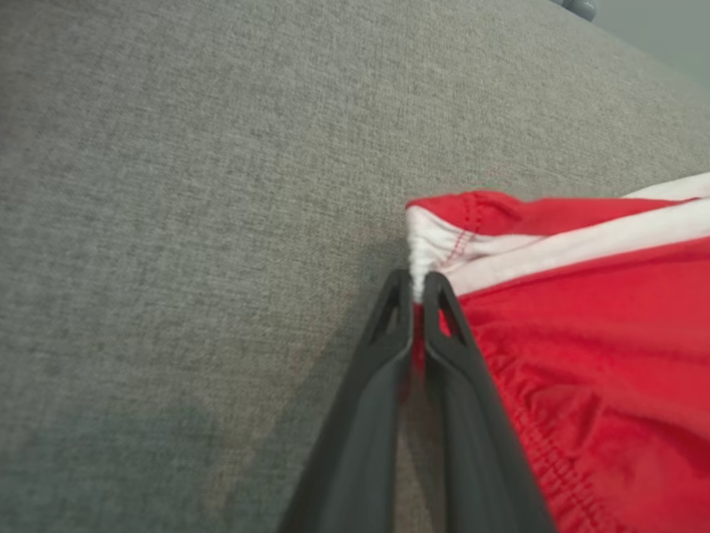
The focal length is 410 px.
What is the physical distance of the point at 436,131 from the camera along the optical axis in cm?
14.9

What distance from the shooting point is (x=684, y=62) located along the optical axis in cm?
55.5

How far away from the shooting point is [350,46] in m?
0.15

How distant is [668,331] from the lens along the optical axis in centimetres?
13.8

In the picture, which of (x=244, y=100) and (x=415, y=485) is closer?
(x=415, y=485)

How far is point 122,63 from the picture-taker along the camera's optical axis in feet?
0.40

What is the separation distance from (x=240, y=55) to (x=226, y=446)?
11.7 centimetres

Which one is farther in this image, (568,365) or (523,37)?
(523,37)

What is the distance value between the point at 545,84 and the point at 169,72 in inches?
6.30

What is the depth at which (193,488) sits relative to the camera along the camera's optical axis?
0.308ft

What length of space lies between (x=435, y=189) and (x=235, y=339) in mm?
81

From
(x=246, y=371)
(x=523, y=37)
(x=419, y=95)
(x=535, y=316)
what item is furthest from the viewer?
(x=523, y=37)

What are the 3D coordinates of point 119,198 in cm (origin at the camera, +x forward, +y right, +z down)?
(10.9, -5.9, -1.7)

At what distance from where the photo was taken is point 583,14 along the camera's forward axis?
20.38 inches

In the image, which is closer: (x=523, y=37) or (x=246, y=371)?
(x=246, y=371)

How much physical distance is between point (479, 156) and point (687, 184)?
0.12 metres

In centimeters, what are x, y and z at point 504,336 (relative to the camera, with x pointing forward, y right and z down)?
(12.2, 4.7, 2.2)

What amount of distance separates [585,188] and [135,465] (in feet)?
0.59

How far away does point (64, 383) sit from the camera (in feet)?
0.31

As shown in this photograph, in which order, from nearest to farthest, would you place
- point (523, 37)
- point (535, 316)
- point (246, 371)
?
1. point (246, 371)
2. point (535, 316)
3. point (523, 37)

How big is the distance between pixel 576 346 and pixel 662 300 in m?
0.05

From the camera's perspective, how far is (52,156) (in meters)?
0.11

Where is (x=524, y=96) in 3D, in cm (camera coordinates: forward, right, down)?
(17.4, 7.7, -7.7)
